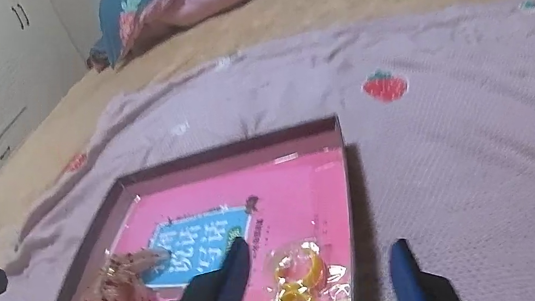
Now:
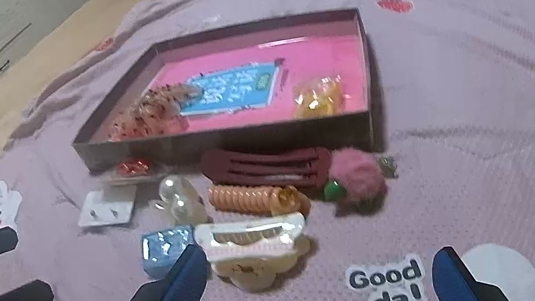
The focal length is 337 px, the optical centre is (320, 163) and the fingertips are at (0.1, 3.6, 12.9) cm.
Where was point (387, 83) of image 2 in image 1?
[383, 237]
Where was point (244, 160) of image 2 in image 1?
out of view
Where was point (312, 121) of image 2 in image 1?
out of view
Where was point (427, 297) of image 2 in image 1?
out of view
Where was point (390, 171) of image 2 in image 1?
out of view
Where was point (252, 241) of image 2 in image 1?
out of view
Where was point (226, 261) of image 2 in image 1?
out of view
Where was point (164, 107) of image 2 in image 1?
[130, 285]
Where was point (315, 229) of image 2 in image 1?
out of view
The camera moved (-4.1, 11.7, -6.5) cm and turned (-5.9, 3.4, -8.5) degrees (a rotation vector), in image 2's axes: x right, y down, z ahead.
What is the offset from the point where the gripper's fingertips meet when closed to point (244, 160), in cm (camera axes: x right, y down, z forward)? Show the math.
In image 1: out of view, so can't triangulate
Depth ≈ 26.1 cm
Right of the camera = (x − centre x) × depth / focal length = (244 − 320) × 26.1 / 337 = -5.9 cm
Down from the camera = (y − centre y) × depth / focal length = (160 − 163) × 26.1 / 337 = -0.2 cm
Offset = (right, down, depth) − fingertips = (-5.9, -0.2, 26.1) − (0.1, 3.6, 12.9) = (-6.0, -3.8, 13.2) cm
Would closing now pinch that exact spot? no
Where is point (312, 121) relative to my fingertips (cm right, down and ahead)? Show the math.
In image 1: out of view, so can't triangulate
Depth ≈ 24.9 cm
Right of the camera = (x − centre x) × depth / focal length = (312 − 320) × 24.9 / 337 = -0.6 cm
Down from the camera = (y − centre y) × depth / focal length = (121 − 163) × 24.9 / 337 = -3.1 cm
Offset = (right, down, depth) − fingertips = (-0.6, -3.1, 24.9) − (0.1, 3.6, 12.9) = (-0.7, -6.7, 12.0) cm
Would closing now pinch that exact spot? no
